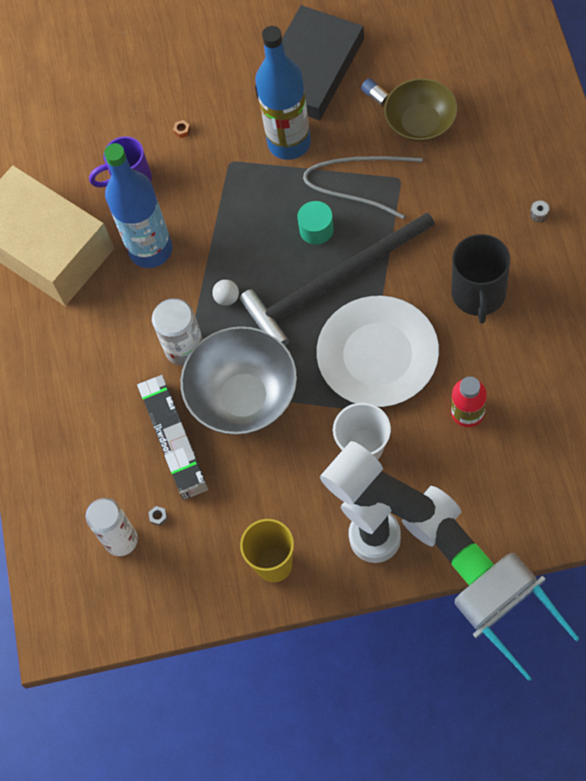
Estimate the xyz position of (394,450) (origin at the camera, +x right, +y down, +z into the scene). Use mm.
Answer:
(160, 94, 2187)

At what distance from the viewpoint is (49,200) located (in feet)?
7.606

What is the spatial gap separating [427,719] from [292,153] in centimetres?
108.6

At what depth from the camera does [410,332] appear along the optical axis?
7.398ft

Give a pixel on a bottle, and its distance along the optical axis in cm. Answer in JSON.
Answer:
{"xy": [136, 211], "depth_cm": 218.4}

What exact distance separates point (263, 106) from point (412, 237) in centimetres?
32.7

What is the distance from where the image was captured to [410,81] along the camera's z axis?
2407 mm

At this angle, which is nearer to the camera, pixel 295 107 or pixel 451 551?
pixel 451 551

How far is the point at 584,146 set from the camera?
237.0 cm

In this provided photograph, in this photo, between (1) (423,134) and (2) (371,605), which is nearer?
(2) (371,605)

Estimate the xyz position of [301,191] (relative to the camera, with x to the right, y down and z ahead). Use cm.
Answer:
(1.4, -34.1, 238.4)

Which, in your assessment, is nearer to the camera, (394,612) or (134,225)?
(134,225)

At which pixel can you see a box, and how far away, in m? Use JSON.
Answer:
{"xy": [172, 438], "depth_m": 2.185}

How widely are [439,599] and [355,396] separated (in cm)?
66.9

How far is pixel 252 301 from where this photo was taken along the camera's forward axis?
228.0 cm

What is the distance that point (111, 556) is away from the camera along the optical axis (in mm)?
2160

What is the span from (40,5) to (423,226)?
0.863 metres

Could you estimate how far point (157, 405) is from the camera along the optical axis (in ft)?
7.248

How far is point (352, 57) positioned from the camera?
247.0 centimetres
